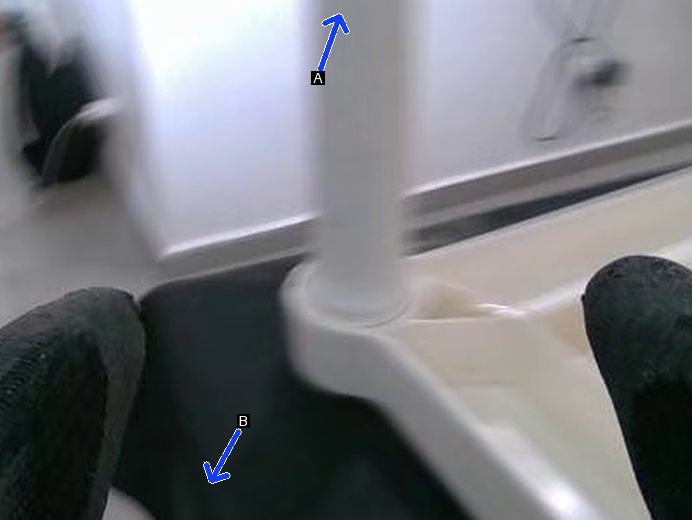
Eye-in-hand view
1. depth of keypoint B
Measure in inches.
10.3 inches.
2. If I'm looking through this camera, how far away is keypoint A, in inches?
10.4 inches.
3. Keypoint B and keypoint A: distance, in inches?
7.0 inches.
